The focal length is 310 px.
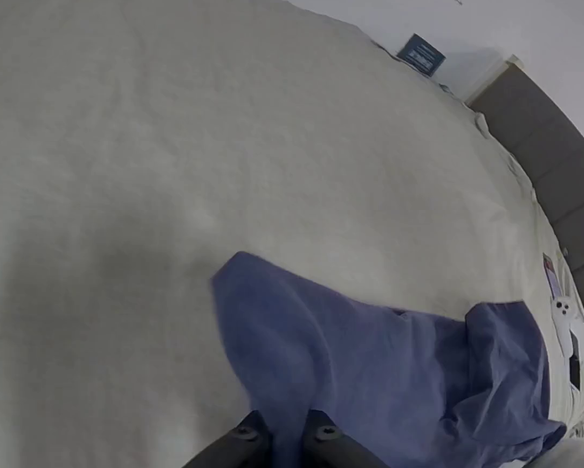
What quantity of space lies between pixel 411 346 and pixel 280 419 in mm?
175

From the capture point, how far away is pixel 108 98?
22.4 centimetres

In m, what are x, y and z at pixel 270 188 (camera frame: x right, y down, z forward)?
(-0.018, -0.039, 0.258)

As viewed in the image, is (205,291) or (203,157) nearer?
(205,291)

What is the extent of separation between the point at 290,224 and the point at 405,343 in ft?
0.45

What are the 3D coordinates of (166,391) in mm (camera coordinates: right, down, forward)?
(-68, 83, 140)

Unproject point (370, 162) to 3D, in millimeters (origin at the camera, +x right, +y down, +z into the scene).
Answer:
(95, -90, 365)

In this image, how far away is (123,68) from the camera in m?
0.25

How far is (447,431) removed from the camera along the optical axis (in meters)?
0.20

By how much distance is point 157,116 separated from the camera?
0.785ft

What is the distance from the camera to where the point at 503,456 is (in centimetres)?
20.8

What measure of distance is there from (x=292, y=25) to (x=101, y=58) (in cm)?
45.8

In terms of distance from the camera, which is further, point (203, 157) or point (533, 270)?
point (533, 270)

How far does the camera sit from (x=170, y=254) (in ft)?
0.60

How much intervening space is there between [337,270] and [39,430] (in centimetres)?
23.4

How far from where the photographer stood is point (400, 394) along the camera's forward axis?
200mm

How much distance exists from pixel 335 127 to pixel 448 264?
21.9cm

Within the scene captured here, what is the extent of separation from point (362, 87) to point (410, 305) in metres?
0.41

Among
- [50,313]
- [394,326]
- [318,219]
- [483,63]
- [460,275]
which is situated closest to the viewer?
[50,313]

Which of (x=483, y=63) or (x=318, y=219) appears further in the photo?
(x=483, y=63)

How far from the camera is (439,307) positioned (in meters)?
0.29

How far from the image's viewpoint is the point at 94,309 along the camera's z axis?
0.14 meters

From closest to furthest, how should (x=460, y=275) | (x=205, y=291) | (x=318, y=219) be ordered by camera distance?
(x=205, y=291) → (x=318, y=219) → (x=460, y=275)
